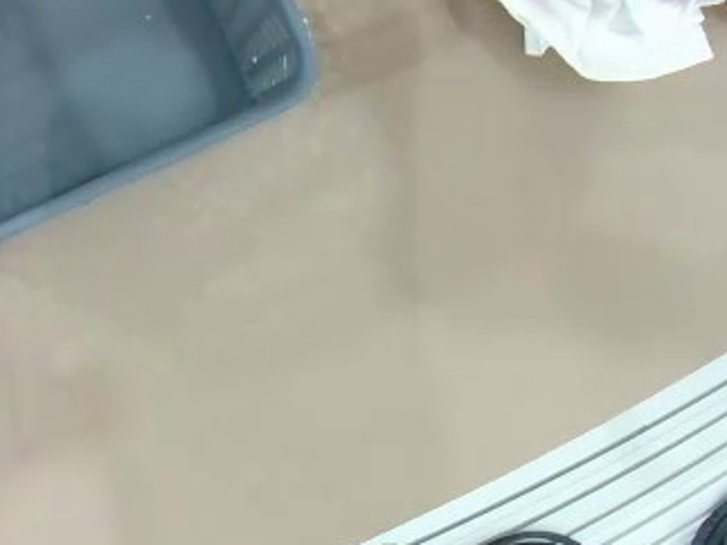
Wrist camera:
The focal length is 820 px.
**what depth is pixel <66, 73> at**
~42.0 centimeters

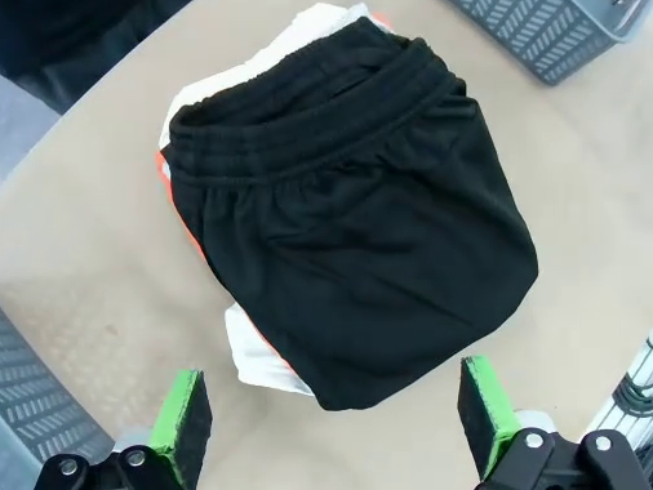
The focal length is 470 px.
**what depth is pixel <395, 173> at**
~25.9 centimeters

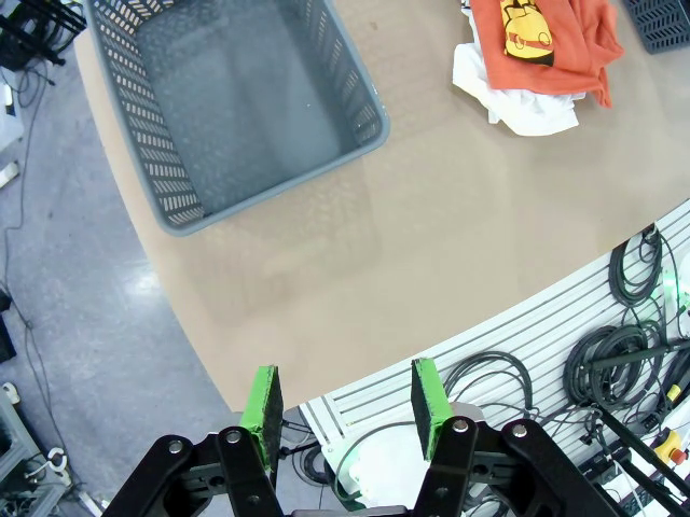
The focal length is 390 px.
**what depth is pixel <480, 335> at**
~65.5 centimeters

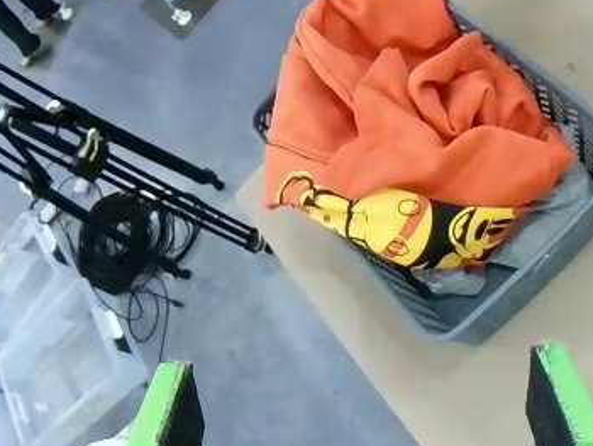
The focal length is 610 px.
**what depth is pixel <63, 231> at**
~213.0 centimeters

